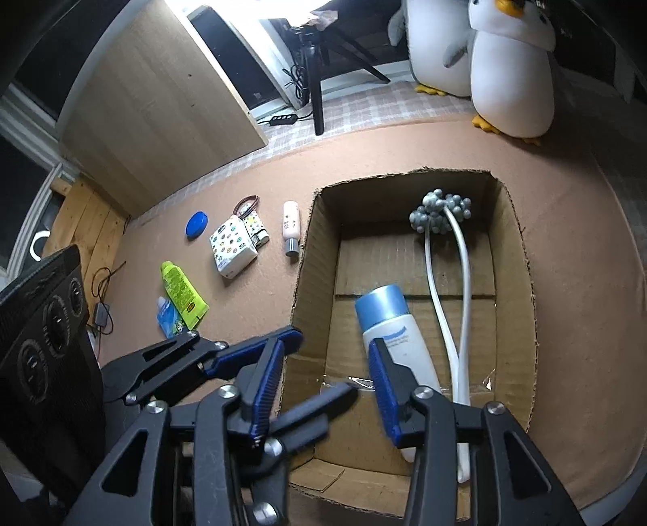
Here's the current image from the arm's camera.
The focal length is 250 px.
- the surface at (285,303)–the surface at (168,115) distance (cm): 43.8
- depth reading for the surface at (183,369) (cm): 11.8
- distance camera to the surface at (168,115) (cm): 33.3
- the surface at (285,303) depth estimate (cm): 26.9
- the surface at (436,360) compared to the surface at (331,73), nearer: surface at (436,360)
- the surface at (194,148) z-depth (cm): 40.9
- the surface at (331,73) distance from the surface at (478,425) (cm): 57.0
